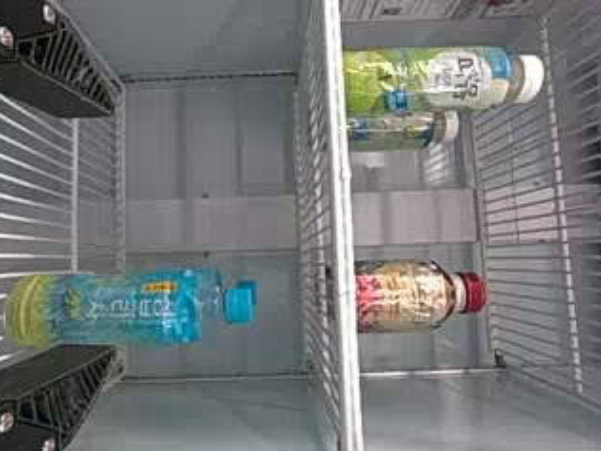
**Longest visible extent of the bottle at 143,309? Report lengths in millimetres. Digits only.**
210

**Can I get the width of the bottle at 143,309? Report lengths in millimetres. Digits only.**
56

